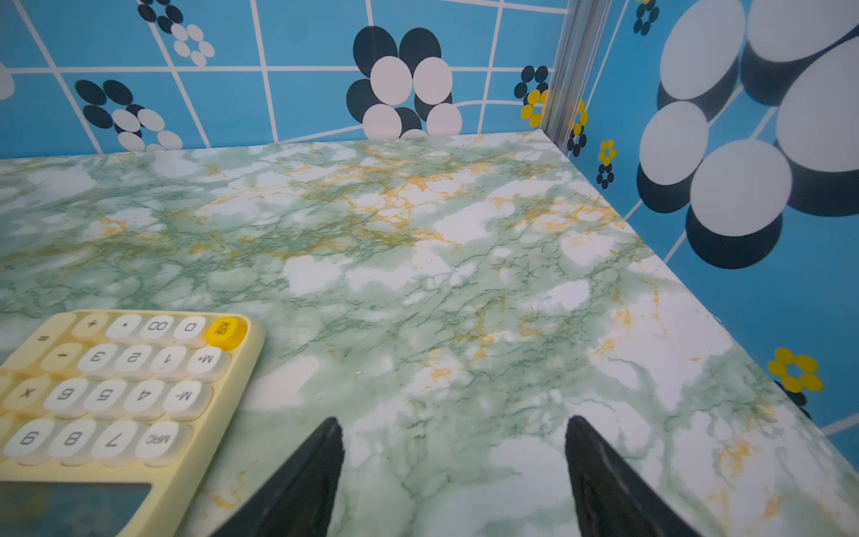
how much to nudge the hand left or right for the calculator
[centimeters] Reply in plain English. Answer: From here, 16.2 centimeters left.
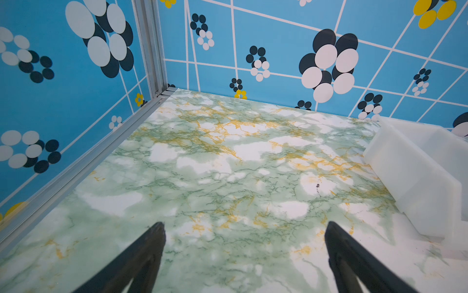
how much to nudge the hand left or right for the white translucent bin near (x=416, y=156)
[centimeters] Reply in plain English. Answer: From here, 23.7 centimeters right.
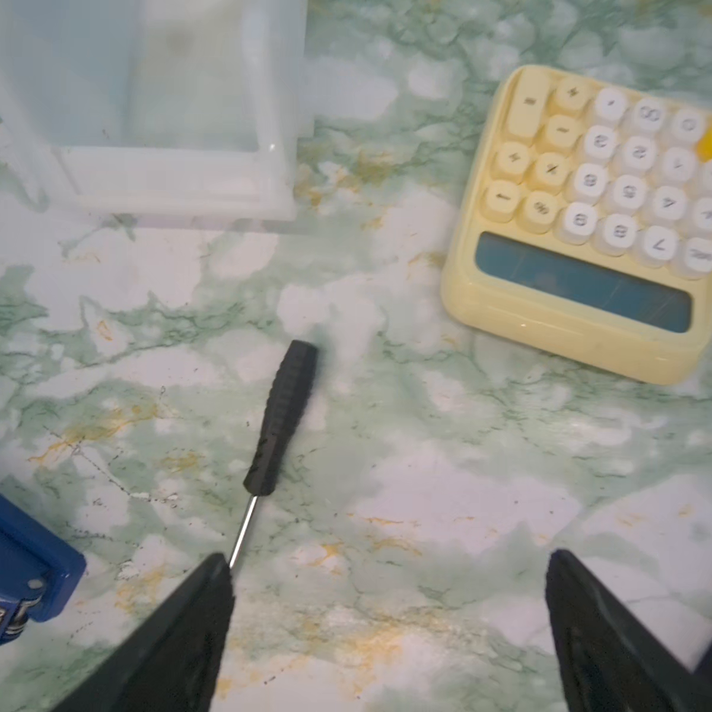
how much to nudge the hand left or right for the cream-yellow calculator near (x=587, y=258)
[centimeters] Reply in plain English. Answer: From here, 10.1 centimeters right.
